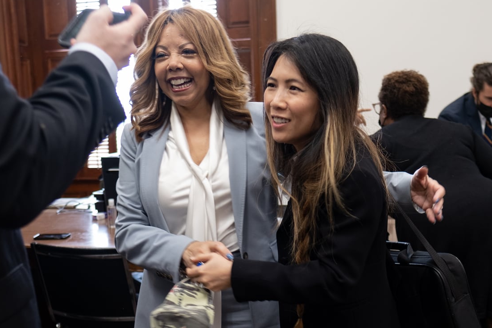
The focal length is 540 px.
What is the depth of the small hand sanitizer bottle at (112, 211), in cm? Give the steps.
Opposite edges: (111, 198), (111, 228)
Physical size ≈ 18.2 cm
Apparent size = 228 − 198 = 30 px
Depth = focal length × physical size / apparent size = 540 × 18.2 / 30 = 327.6 cm
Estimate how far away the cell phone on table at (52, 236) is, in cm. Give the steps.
Opposite edges: (33, 237), (70, 236)
Physical size ≈ 21.3 cm
Apparent size = √((70 − 33)² + (237 − 236)²) = 37 px
Depth = focal length × physical size / apparent size = 540 × 21.3 / 37 = 310.9 cm
